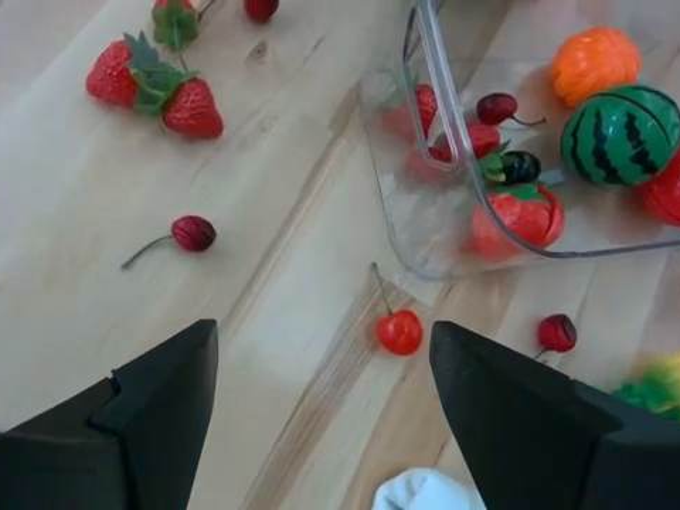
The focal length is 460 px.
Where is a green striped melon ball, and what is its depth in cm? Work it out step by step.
Pixel: (622, 135)
Edges: (621, 87), (621, 184)
Apparent size = 184 − 87 = 97 px
True size ≈ 5.8 cm
Depth = focal length × true size ÷ apparent size = 460 × 5.8 ÷ 97 = 27.5 cm
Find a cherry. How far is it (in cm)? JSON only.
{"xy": [496, 106], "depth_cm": 29.5}
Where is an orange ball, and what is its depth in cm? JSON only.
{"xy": [597, 64], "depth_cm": 29.3}
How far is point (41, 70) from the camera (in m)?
0.262
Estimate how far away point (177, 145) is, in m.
0.267
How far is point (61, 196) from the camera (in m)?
0.249
